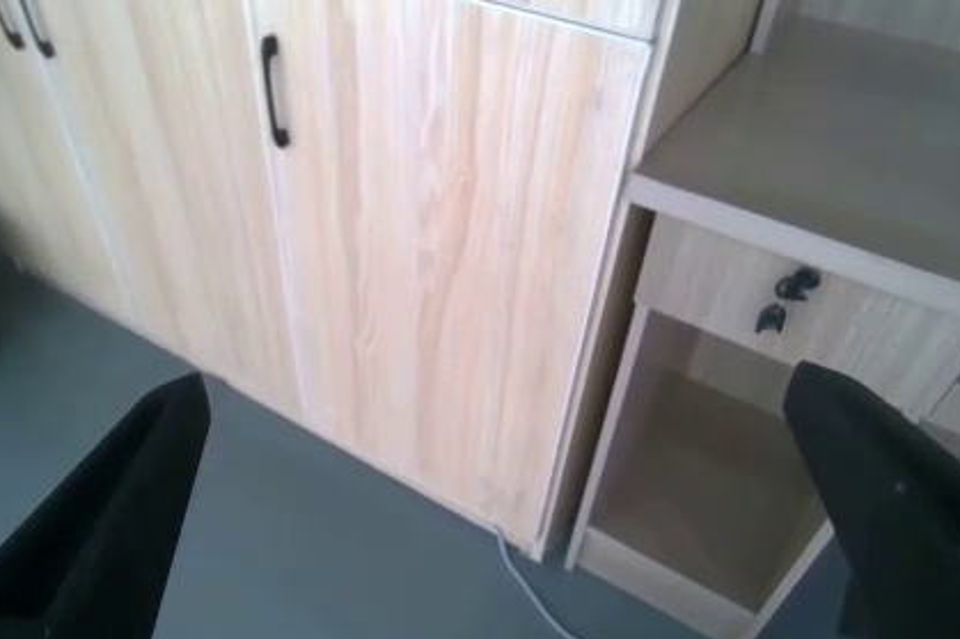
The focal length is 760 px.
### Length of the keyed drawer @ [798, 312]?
It measures roughly 27.5 centimeters.

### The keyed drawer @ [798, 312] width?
8.7 centimeters

